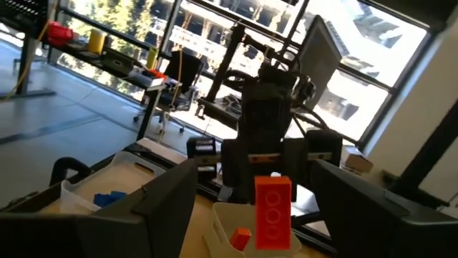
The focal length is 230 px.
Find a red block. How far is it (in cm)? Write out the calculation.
Pixel: (273, 187)
Edges: (255, 213), (290, 213)
Size in the image = 290 - 255 = 35 px
Actual size ≈ 2.8 cm
Distance from the camera = focal length · actual size / size in the image = 230 · 2.8 / 35 = 18.4 cm
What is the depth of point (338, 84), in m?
3.331
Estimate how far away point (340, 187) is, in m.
0.080
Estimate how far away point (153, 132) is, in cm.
291.5
